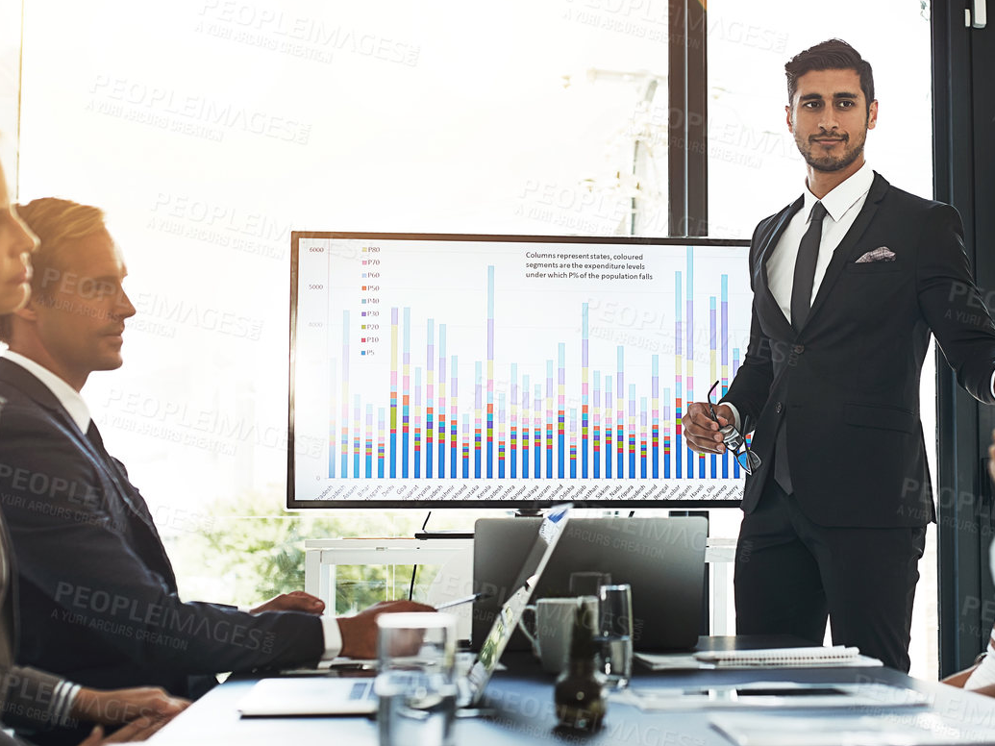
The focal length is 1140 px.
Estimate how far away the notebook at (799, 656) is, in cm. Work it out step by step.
Edge pixels: (697, 660), (874, 658)
Real size ≈ 26.4 cm
Apparent size = √((874 − 697)² + (660 − 658)²) = 177 px
Distance from the camera = focal length × real size ÷ apparent size = 1140 × 26.4 ÷ 177 = 170.0 cm
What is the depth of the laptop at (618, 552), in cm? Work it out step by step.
Edge pixels: (472, 584), (706, 584)
Real size ≈ 38.9 cm
Apparent size = 706 − 472 = 234 px
Distance from the camera = focal length × real size ÷ apparent size = 1140 × 38.9 ÷ 234 = 189.5 cm
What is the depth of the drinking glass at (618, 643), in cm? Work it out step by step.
Edge pixels: (616, 584), (615, 689)
Real size ≈ 13.6 cm
Apparent size = √((616 − 615)² + (689 − 584)²) = 105 px
Distance from the camera = focal length × real size ÷ apparent size = 1140 × 13.6 ÷ 105 = 147.7 cm
